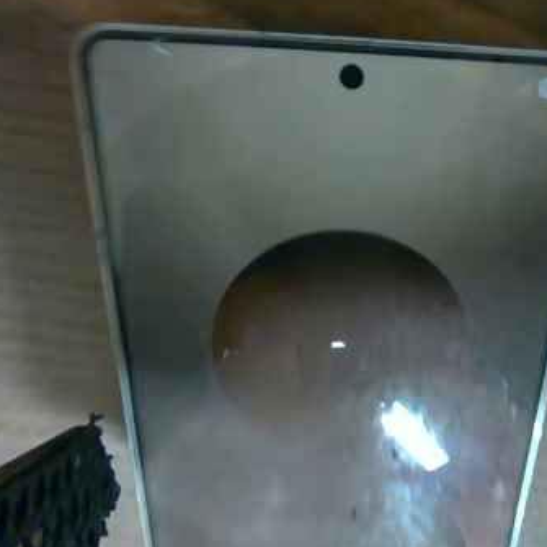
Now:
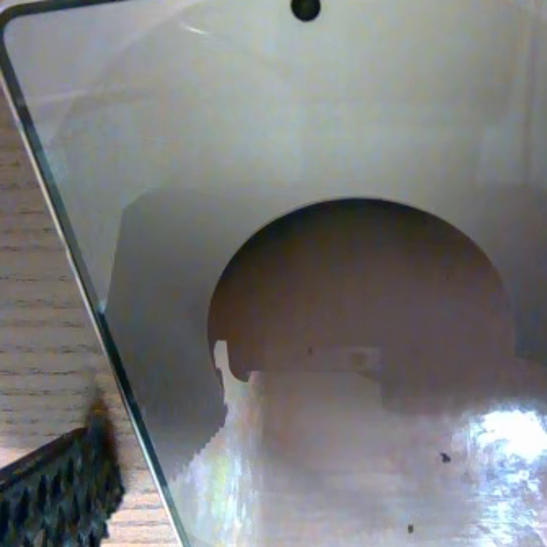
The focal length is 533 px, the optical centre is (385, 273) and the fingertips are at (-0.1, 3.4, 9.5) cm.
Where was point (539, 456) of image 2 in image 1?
[469, 462]
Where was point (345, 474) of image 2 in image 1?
[307, 460]
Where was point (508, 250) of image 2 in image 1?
[474, 290]
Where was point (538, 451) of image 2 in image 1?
[468, 457]
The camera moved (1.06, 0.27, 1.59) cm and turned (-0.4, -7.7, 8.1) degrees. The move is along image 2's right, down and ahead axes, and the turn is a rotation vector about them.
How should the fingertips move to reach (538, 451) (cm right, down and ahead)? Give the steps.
In image 1: (468, 457)
Lens distortion: small
Corrected for the turn = (468, 457) rotated by (0.4, 7.7, -8.1) degrees = (569, 440)
Parallax in x = 569 − 538 = 31 px
Pixels from centre = 569 − 385 = 184 px
Depth = (focal length × move right − pixels from centre × move ahead) / parallax = (533 × 1.06 − 184 × 1.59) / 31 = (564.98 − 292.56) / 31 = 272.42 / 31 = 8.8 cm
Right of the camera = (x − centre x) × depth / focal length = (538 − 385) × 8.8 / 533 = 2.5 cm
Down from the camera = (y − centre y) × depth / focal length = (451 − 273) × 8.8 / 533 = 2.9 cm
Offset = (right, down, depth) − fingertips = (2.5, 2.9, 8.8) − (-0.1, 3.4, 9.5) = (2.6, -0.5, -0.7) cm
Is that point where the fingertips would close? maybe
